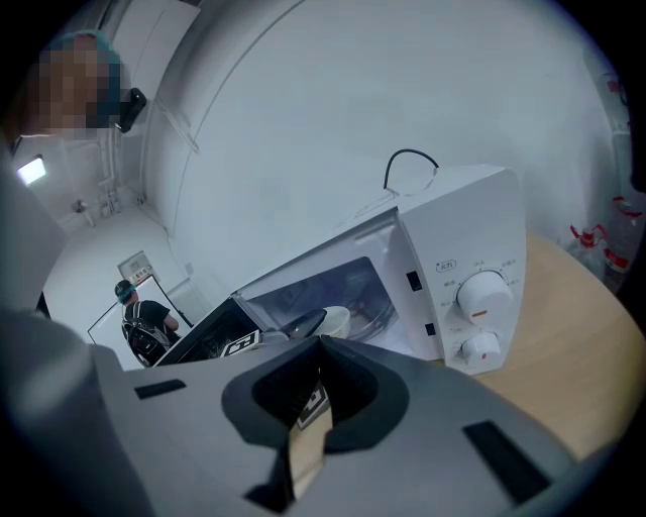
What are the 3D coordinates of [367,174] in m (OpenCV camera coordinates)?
(0.180, -0.342, 0.559)

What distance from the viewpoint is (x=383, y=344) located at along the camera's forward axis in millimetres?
235

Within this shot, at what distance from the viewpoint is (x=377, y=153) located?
50.8 centimetres

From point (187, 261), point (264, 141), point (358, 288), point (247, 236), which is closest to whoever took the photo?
point (358, 288)

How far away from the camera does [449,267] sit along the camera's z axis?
0.085 metres

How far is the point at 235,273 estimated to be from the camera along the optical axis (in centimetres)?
127.3

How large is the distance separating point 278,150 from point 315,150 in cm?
19.8

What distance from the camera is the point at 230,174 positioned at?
0.788 metres

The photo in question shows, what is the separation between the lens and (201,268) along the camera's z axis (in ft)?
5.131

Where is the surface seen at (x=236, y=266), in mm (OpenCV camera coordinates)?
(-744, 64, 1207)

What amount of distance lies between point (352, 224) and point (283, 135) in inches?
29.10

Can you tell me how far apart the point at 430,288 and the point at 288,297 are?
368 millimetres

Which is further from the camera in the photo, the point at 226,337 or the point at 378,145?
the point at 378,145

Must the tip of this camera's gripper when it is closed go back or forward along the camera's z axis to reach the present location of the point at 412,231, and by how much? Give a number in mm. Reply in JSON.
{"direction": "back", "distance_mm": 21}

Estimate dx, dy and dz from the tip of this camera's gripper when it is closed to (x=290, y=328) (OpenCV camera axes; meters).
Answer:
(-0.043, 0.052, 0.107)

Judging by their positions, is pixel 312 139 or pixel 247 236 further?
pixel 247 236

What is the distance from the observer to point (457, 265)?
0.082 m

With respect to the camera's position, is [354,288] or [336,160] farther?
[336,160]

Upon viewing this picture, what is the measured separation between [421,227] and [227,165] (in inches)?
43.12

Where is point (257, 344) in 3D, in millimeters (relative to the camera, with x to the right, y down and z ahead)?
(-89, 117, 182)

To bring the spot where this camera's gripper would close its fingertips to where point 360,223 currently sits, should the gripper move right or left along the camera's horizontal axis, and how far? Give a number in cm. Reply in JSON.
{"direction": "right", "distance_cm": 3.9}

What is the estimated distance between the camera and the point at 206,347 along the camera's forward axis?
0.217 m

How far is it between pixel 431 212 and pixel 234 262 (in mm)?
1383

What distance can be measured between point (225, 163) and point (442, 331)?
117.3cm

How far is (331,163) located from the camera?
58.7cm

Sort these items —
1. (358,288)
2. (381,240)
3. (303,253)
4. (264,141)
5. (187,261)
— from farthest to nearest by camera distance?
(187,261) > (264,141) > (358,288) > (303,253) > (381,240)

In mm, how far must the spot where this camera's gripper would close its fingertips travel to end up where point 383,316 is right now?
217
